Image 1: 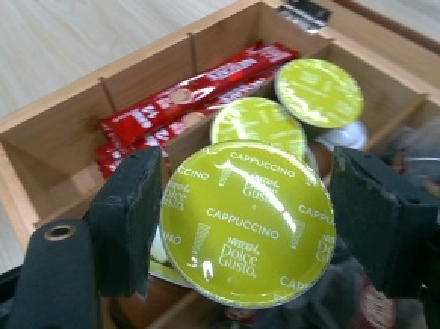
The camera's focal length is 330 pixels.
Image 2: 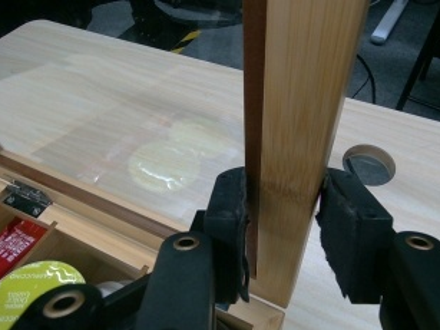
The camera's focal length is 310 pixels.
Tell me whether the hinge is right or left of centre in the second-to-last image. right
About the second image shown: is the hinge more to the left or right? left
